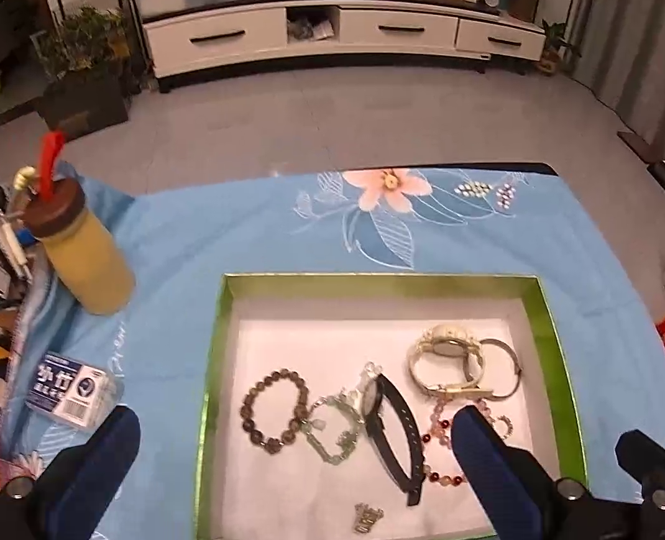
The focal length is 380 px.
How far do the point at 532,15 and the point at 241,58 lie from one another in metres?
1.703

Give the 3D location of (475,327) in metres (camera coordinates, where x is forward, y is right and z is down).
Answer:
(0.357, 0.143, 0.055)

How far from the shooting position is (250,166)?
1220 millimetres

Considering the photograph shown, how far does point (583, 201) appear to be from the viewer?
1.246 meters

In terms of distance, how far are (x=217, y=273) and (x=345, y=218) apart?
0.159 meters

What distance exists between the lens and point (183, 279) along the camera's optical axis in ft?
1.241

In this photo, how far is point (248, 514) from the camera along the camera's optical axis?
24.7 centimetres

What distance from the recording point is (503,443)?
0.284 ft

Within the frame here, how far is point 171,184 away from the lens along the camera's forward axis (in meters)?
1.155

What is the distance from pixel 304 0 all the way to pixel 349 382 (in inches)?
64.14

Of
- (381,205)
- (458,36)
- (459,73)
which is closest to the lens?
(381,205)

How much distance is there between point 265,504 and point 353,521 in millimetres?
71

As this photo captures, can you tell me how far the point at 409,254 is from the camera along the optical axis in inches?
16.31

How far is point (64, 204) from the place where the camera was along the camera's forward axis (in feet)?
0.836

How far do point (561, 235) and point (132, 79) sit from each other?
1805 millimetres

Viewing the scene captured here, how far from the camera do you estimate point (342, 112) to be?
1444mm

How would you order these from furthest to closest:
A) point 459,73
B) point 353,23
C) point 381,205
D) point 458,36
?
point 459,73
point 458,36
point 353,23
point 381,205

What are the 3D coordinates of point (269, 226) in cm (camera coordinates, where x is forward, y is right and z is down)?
(42.8, -7.1, -5.0)

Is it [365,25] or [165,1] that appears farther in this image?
[365,25]

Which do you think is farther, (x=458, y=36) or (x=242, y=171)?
(x=458, y=36)

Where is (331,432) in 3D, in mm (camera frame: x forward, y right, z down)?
(293, 1, 132)

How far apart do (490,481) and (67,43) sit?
198.3 centimetres

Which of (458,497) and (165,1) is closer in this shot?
(458,497)
